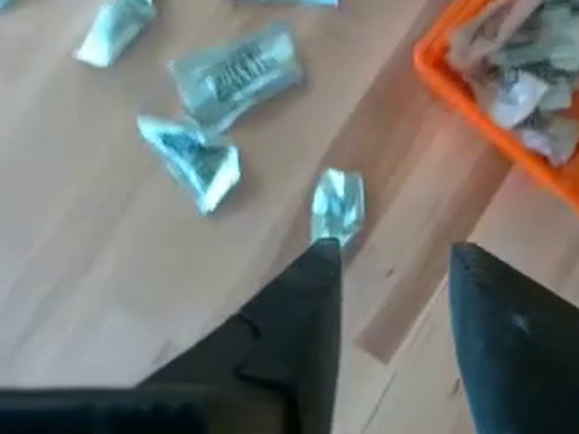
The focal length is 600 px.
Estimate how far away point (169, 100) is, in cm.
30.2
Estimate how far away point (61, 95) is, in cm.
29.6
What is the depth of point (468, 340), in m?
0.094
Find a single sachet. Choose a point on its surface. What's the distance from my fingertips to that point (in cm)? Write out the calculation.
Where the fingertips would meet: pixel (404, 273), depth ≈ 11.0 cm
Single sachet: pixel (335, 204), depth ≈ 30.4 cm
Forward = object depth - fingertip depth = 30.4 - 11.0 = 19.4 cm
Right of the fingertips ≈ -1.7 cm
Down from the fingertips ≈ -0.1 cm
Straight-line distance = √(forward² + right² + down²) = √(19.4² + (-1.7)² + (-0.1)²) = 19.5 cm
